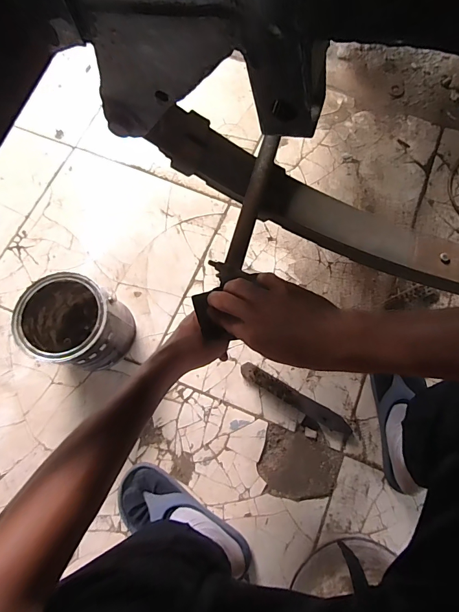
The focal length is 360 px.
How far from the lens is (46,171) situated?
0.876 meters

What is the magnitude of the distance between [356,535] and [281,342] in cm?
47.3

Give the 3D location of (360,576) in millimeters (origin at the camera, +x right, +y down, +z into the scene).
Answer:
(152, 312, 413)

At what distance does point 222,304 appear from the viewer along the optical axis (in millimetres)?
366

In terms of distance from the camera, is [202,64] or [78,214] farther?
[78,214]

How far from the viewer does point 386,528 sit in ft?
1.960

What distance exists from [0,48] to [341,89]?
32.67 inches

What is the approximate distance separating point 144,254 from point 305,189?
429 millimetres

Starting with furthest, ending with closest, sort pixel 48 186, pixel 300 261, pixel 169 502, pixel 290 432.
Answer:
pixel 48 186
pixel 300 261
pixel 290 432
pixel 169 502

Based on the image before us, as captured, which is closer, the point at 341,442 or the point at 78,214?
the point at 341,442

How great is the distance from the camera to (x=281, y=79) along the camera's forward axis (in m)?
0.284

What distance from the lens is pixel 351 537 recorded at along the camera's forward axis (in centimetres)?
60.0

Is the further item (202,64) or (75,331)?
(75,331)

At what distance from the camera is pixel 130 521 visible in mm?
618

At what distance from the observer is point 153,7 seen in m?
0.260

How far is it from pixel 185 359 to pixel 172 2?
317 mm

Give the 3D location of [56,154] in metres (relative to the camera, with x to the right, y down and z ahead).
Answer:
(-0.400, -0.354, 0.882)

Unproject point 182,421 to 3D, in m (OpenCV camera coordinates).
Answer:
(-0.086, 0.218, 0.700)

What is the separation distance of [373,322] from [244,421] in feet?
1.510

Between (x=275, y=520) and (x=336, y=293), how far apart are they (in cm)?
44.1

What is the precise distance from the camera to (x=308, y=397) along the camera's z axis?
0.691 m

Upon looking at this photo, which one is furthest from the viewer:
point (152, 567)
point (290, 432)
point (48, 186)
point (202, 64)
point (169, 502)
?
point (48, 186)

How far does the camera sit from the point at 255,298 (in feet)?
1.173
